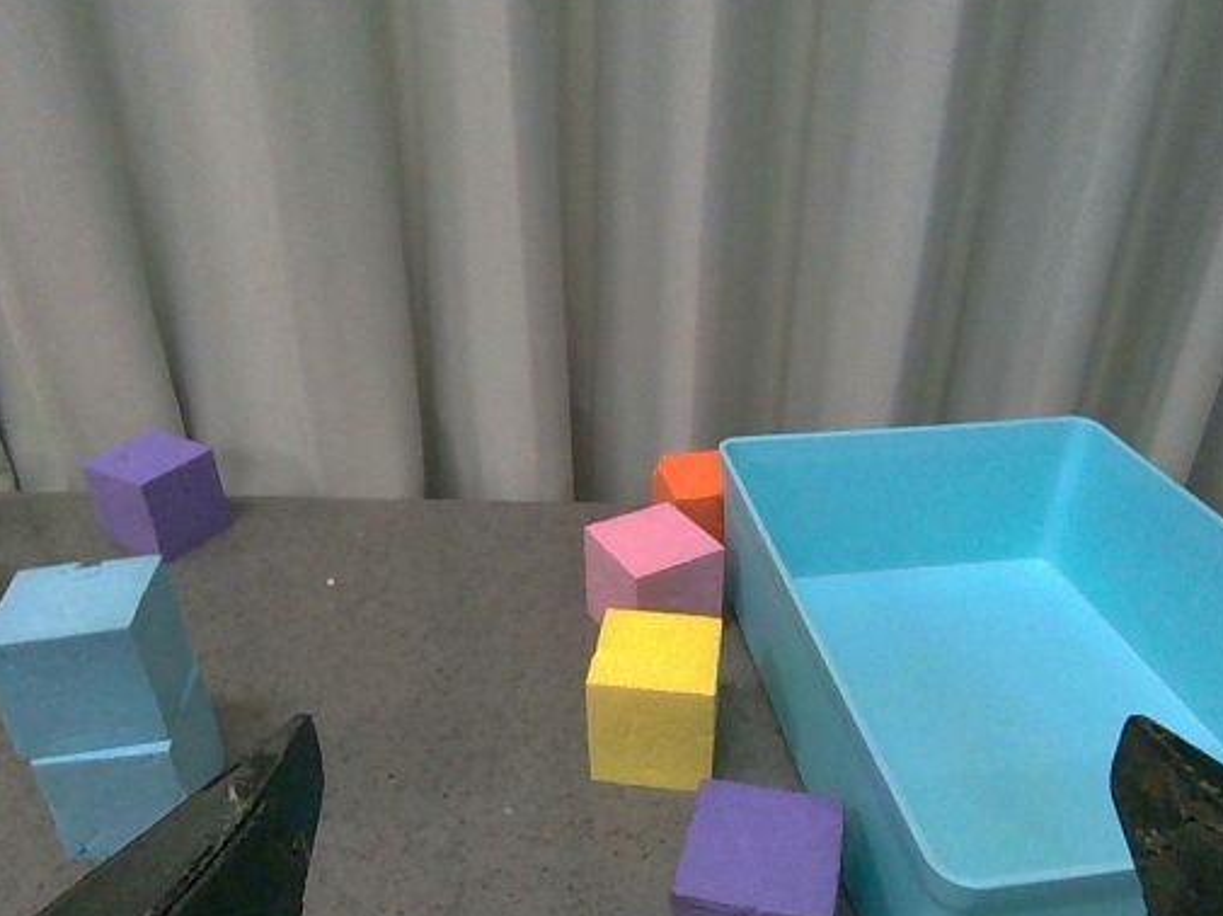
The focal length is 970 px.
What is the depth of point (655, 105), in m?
0.608
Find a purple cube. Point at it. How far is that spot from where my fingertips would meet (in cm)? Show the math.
Where the fingertips would meet: at (694, 742), depth ~ 10.0 cm
Purple cube: at (754, 890), depth ~ 34.0 cm
Ahead = object depth - fingertip depth = 34.0 - 10.0 = 24.0 cm
Right of the fingertips ~ 4.0 cm
Down from the fingertips ~ 10.7 cm
Distance = sqrt(ahead**2 + right**2 + down**2) = sqrt(24.0**2 + 4.0**2 + 10.7**2) = 26.6 cm
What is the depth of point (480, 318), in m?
0.655
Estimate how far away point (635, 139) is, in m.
0.626
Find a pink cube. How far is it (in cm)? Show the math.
Position in the image: (652, 560)
Edge pixels: (587, 565), (722, 557)
Apparent size = sqrt((722 - 587)**2 + (565 - 557)**2) = 135 px
Real size ~ 7.7 cm
Depth = focal length * real size / apparent size = 970 * 7.7 / 135 = 55.3 cm
